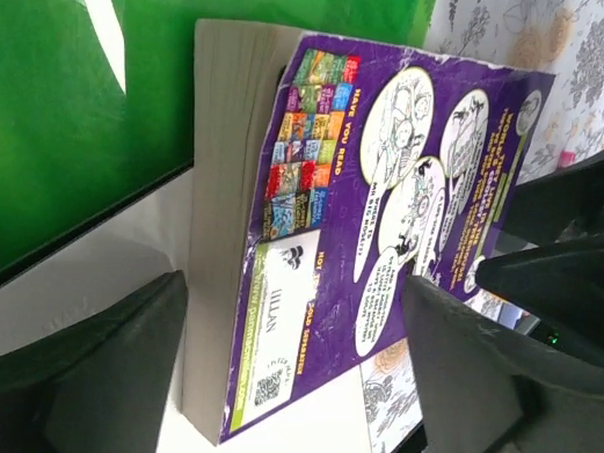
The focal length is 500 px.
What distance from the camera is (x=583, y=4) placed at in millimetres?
307

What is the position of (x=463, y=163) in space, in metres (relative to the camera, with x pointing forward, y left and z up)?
(0.219, -0.071, 0.028)

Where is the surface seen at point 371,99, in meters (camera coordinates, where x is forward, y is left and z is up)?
(0.152, -0.021, 0.039)

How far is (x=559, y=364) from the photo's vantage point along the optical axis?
83mm

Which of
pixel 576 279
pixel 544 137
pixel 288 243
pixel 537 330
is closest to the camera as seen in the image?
pixel 288 243

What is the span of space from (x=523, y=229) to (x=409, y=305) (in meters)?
0.180

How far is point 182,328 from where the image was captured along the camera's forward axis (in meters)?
0.160

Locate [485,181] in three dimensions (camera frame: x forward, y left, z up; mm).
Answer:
(244, -90, 22)

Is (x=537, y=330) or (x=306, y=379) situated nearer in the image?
(x=306, y=379)

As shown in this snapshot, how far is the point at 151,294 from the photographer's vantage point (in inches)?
4.75

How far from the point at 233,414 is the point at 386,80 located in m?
0.117

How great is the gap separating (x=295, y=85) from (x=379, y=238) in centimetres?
8.2

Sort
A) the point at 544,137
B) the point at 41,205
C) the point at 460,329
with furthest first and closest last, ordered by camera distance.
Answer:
1. the point at 544,137
2. the point at 41,205
3. the point at 460,329

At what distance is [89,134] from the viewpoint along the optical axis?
0.418 feet

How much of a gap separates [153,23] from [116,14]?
10 millimetres

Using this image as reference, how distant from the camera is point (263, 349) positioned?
0.160 m

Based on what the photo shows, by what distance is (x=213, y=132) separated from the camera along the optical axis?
0.138 meters

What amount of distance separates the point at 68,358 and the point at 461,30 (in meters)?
0.216

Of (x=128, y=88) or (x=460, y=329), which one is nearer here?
(x=460, y=329)

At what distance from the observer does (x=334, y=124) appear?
144 millimetres

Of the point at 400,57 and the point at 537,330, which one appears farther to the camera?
the point at 537,330

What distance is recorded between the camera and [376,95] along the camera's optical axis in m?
0.153

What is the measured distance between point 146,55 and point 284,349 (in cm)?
10.1
